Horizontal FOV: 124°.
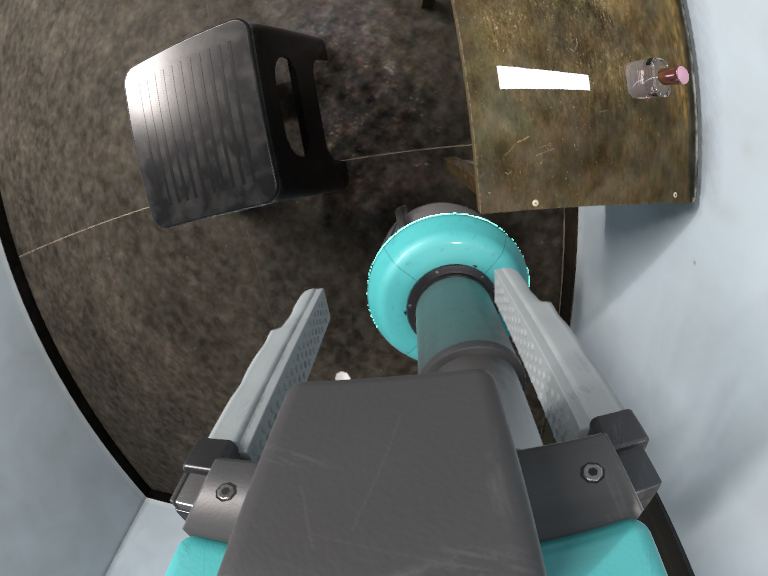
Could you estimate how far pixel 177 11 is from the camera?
0.77m

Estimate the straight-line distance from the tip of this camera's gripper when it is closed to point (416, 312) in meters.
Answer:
0.52

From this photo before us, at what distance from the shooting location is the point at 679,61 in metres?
0.31

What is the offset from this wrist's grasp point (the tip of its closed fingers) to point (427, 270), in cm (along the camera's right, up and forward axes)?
(7.3, 3.7, 52.1)

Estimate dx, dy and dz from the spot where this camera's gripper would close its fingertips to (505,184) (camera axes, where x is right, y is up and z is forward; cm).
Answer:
(14.1, 13.4, 24.9)

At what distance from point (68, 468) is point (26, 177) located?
1623mm

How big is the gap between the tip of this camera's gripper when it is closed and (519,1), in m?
0.41

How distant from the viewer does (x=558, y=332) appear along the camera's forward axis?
10.5 cm

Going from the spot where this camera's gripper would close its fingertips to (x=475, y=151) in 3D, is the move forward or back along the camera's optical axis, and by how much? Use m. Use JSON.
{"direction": "forward", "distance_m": 0.235}

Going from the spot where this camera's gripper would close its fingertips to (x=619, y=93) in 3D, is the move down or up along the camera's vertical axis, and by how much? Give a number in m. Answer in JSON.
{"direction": "up", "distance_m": 0.261}

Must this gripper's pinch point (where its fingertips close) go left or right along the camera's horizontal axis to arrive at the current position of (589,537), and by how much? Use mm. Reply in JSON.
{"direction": "right", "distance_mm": 18}

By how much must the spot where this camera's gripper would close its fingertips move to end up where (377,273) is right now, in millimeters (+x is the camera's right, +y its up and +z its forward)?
(-26, 33, 561)

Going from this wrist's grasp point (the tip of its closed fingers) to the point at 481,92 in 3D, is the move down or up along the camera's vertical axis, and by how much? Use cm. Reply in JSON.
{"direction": "up", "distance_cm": 23.8}

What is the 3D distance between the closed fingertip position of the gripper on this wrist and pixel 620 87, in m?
0.44

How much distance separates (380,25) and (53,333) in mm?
2196

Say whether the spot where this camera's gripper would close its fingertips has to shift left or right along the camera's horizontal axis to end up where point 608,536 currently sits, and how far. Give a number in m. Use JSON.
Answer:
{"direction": "right", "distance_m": 0.021}

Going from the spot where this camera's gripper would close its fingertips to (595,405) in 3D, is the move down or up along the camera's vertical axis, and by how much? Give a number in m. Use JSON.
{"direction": "down", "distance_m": 0.026}

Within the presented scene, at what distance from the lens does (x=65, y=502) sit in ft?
3.89

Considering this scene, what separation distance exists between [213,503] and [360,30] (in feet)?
3.56

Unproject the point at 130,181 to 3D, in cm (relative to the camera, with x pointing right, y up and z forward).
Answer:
(-92.7, 39.0, 102.7)
